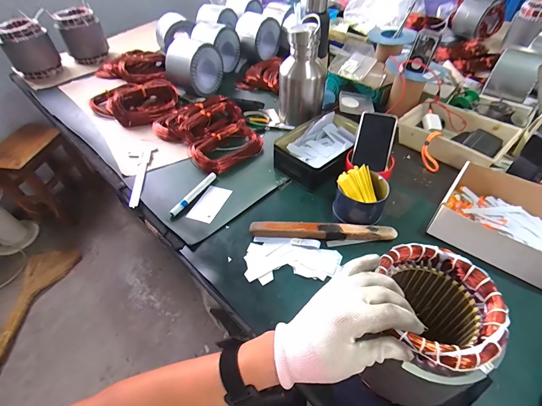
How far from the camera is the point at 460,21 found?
1.282 m

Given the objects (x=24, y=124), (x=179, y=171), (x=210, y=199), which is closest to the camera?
(x=210, y=199)

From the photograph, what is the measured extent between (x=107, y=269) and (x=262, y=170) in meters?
1.164

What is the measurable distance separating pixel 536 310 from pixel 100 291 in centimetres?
155.5

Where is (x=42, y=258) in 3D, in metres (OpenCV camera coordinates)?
(-1.151, 0.280, 1.530)

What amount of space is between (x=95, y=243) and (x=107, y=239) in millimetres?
58

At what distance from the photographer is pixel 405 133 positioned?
0.795m

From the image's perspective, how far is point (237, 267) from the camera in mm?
546

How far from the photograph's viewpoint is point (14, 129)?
152.7 centimetres

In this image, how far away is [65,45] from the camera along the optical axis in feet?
4.113

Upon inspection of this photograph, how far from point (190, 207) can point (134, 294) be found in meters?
0.932

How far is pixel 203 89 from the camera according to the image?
1004mm

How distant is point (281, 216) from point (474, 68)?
97.7 centimetres

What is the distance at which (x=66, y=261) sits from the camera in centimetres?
149.9

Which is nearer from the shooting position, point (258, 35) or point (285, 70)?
point (285, 70)

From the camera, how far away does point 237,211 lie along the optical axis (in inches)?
25.53

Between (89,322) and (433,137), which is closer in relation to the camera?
(433,137)

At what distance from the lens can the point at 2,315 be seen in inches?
55.43

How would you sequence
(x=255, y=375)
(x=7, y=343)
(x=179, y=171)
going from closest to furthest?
1. (x=255, y=375)
2. (x=179, y=171)
3. (x=7, y=343)

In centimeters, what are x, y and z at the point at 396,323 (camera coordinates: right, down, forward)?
(11.8, 11.3, 27.6)

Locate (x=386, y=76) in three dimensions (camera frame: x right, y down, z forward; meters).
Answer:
(0.352, -0.383, 0.921)

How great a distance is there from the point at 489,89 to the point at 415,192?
47.8cm
